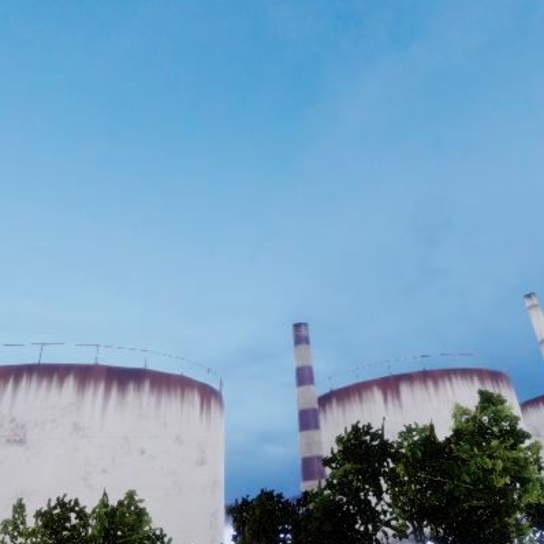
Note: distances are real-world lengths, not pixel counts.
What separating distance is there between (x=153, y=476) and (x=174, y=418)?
917cm

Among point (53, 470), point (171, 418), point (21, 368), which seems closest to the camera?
point (53, 470)

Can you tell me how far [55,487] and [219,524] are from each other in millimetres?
30032

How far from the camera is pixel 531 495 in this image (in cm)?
1689

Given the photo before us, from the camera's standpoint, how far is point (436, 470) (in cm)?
1359

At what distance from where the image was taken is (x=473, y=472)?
39.7 ft

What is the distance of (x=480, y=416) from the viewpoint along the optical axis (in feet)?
63.5

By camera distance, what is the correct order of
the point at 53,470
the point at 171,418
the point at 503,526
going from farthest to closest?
the point at 171,418
the point at 53,470
the point at 503,526

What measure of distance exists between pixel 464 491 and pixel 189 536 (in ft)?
223

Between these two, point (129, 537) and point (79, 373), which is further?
point (79, 373)

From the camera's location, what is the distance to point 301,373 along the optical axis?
7686cm

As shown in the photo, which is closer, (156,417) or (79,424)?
(79,424)

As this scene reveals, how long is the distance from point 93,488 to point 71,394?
13.5 metres

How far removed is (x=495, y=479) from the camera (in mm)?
12967

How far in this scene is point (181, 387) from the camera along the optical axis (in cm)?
7807

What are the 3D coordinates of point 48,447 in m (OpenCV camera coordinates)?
(-29.42, 24.18, 64.21)

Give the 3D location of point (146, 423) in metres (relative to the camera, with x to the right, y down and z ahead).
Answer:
(-18.56, 23.80, 71.06)

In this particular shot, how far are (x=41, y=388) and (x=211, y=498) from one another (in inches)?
1290

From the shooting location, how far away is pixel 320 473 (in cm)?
6834

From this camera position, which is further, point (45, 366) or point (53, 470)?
point (45, 366)

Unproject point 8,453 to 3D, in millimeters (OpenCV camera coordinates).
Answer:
(-33719, 24210, 63150)

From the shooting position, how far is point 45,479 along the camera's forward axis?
62315 mm

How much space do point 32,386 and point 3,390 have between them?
139 inches
